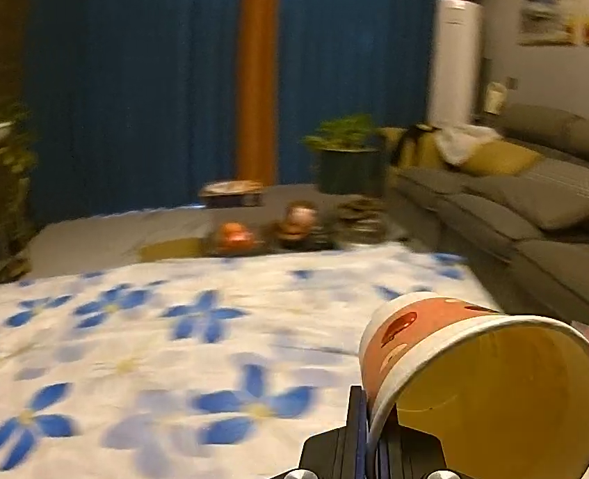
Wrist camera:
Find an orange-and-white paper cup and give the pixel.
<489, 396>
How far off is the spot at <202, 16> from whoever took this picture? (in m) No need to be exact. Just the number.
2.8
